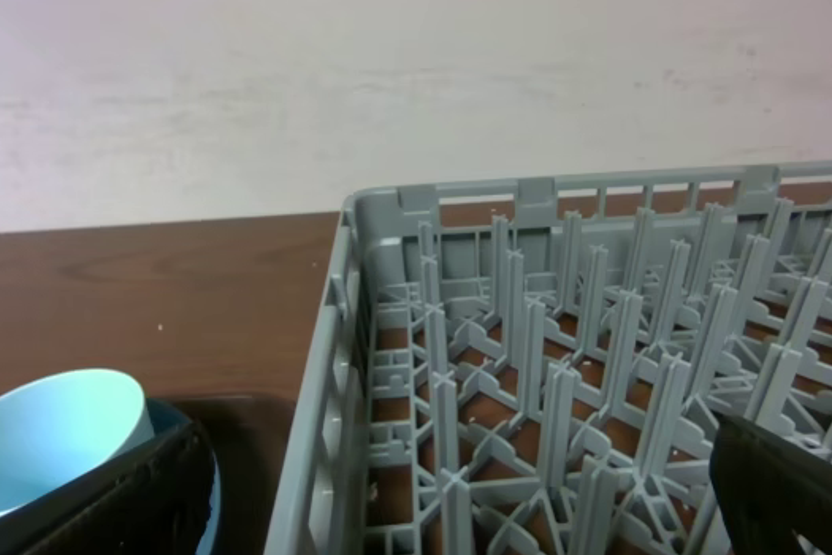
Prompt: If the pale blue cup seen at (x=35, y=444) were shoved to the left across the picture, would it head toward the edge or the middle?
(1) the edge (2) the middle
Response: 1

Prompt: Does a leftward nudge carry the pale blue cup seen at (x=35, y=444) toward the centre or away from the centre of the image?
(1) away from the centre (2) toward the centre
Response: 1

